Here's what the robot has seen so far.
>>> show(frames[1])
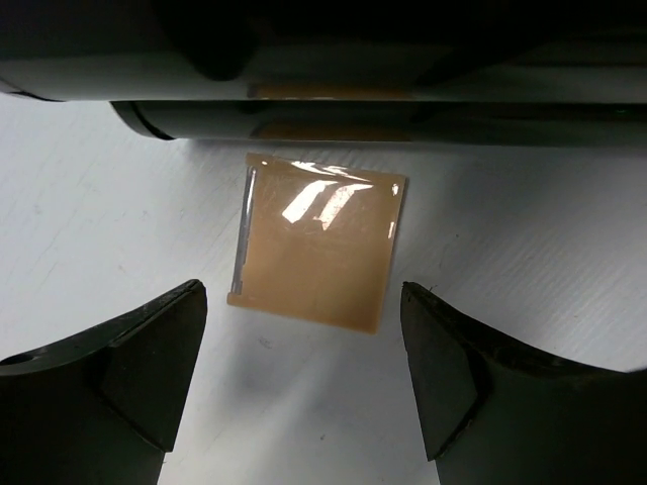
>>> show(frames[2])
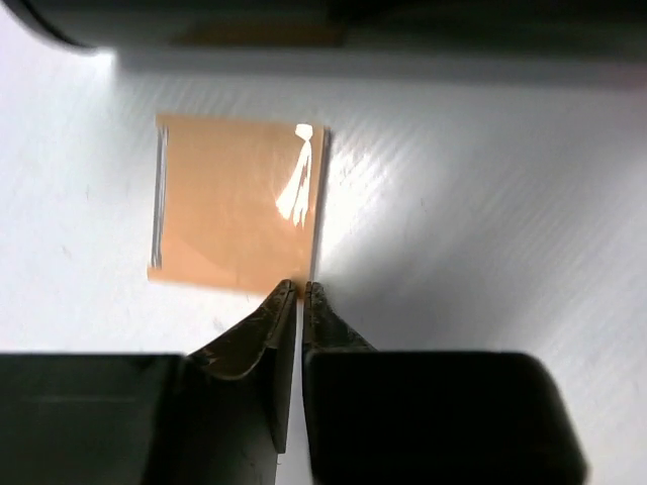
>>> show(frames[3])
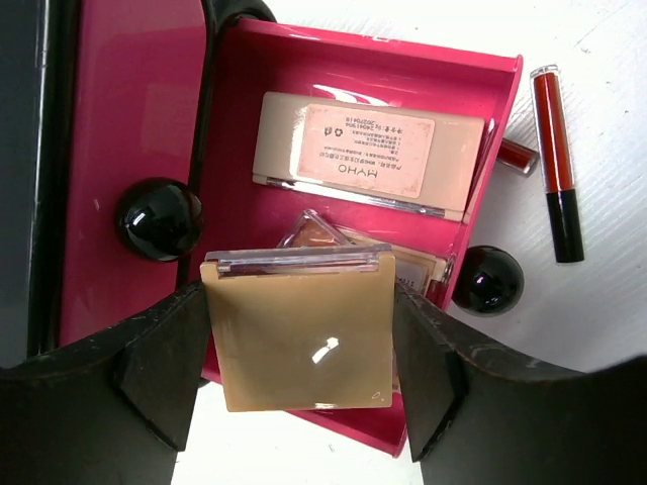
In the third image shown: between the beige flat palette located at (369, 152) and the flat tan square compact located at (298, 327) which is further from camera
The more distant is the beige flat palette.
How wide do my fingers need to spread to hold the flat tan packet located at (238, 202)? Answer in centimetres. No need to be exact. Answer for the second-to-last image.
Roughly 7 cm.
